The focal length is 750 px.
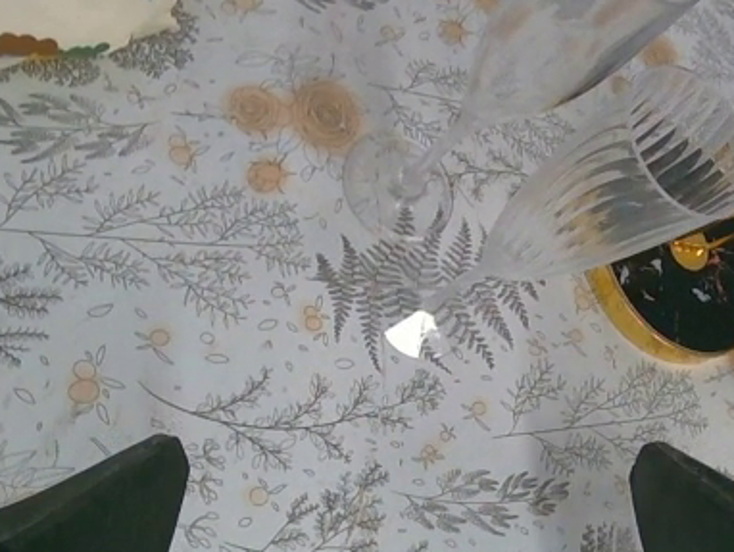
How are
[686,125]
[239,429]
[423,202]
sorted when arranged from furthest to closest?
[423,202], [239,429], [686,125]

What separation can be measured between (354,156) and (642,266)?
0.20 metres

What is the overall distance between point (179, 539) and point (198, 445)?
0.04 metres

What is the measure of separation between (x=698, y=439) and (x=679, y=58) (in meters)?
0.30

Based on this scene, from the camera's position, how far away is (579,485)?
0.43m

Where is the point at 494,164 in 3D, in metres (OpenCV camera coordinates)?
(0.081, -0.070, 0.479)

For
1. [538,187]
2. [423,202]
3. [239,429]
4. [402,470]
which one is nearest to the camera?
[538,187]

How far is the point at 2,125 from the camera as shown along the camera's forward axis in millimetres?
370

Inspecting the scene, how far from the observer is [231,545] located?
1.128ft

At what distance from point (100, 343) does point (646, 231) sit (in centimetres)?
24.5

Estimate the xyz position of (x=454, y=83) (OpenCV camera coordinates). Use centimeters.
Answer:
(5.6, -12.1, 48.7)

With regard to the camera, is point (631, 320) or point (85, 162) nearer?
point (85, 162)

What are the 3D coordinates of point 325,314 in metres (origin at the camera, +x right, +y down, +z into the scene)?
(-0.021, 0.021, 0.401)

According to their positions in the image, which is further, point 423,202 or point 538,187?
point 423,202

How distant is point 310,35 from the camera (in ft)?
1.49

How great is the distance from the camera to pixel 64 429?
33.5 centimetres

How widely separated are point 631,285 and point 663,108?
9.17 inches

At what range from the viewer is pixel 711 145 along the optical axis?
25.4cm

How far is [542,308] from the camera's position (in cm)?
45.7

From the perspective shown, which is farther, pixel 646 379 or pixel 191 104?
pixel 646 379

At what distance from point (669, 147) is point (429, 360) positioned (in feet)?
0.65

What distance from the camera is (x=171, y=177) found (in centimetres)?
39.3

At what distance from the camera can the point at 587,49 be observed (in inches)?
11.04
